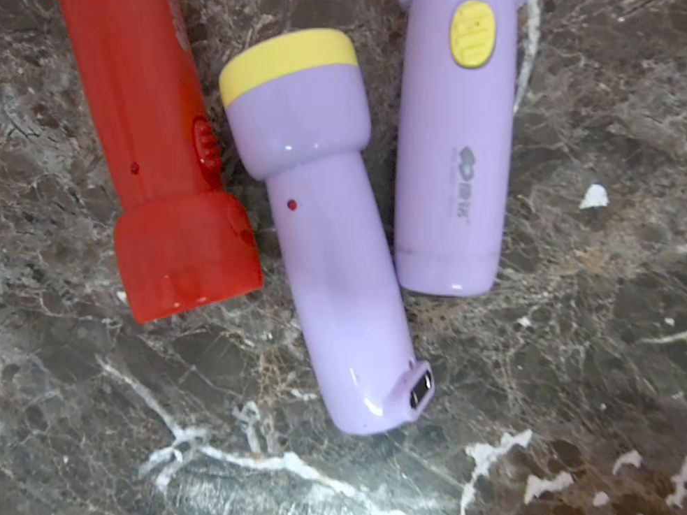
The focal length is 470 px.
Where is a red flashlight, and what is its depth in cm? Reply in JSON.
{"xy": [186, 253], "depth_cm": 14.4}
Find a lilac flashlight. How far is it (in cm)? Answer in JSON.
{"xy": [293, 93], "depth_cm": 13.7}
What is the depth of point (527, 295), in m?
0.185
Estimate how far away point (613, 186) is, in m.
0.179
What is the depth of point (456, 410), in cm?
19.1
